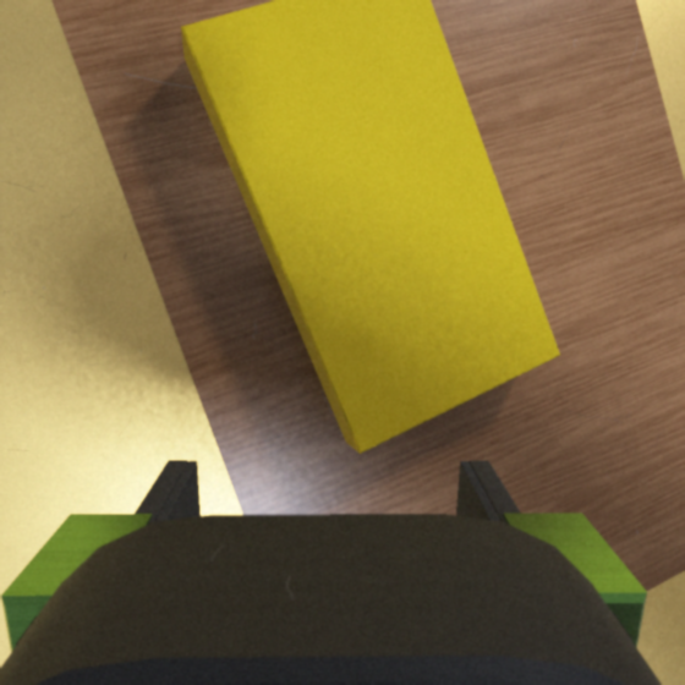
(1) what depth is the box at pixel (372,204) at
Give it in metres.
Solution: 0.20
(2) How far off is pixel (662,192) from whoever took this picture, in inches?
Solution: 10
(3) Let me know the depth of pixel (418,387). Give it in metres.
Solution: 0.21
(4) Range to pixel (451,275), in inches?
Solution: 8
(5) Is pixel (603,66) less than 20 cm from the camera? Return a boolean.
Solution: False
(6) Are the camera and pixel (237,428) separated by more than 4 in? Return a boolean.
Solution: True
